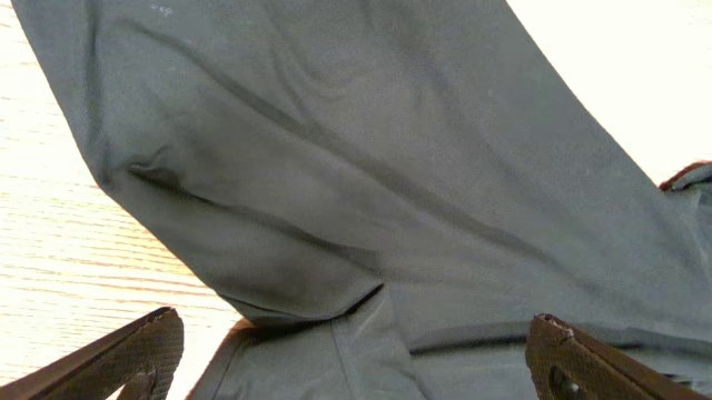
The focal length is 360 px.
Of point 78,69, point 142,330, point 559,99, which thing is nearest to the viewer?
point 142,330

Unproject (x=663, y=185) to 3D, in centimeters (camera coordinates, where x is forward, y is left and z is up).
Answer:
(28.4, -24.3, 1.3)

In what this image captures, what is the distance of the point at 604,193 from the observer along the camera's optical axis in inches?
10.90

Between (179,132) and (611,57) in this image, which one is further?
(611,57)

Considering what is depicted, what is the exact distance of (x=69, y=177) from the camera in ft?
0.74

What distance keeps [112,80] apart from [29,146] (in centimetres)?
6.5

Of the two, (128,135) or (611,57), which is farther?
(611,57)

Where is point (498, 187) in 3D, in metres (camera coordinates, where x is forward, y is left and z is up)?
(0.265, -0.104, 0.010)

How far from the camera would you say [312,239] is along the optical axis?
0.25 meters

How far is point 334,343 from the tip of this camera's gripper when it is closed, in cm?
17.9

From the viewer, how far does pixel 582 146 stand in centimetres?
27.1

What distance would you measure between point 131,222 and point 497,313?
0.874ft

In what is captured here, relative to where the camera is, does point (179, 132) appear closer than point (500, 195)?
Yes

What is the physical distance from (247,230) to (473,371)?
200 mm

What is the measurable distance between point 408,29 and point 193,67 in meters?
0.14

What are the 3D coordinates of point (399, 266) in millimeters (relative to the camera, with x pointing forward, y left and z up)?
(260, -31, -47)

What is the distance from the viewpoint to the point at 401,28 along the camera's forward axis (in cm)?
24.5

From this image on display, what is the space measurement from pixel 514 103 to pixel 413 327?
7.04 inches

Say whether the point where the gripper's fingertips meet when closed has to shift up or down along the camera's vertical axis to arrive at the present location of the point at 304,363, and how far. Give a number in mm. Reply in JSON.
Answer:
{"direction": "down", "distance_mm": 83}

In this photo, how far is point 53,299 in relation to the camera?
0.757 ft

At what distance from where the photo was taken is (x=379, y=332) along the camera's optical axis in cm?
26.3

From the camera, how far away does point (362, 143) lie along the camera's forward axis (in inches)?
9.77

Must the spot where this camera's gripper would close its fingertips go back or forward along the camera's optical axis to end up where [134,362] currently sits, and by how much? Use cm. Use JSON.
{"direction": "back", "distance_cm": 2.0}

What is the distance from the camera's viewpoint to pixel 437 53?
249 mm

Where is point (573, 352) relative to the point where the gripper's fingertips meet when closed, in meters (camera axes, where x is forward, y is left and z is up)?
(-0.019, -0.047, 0.001)

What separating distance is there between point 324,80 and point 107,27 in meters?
0.14

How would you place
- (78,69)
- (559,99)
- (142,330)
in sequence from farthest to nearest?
(559,99) → (78,69) → (142,330)
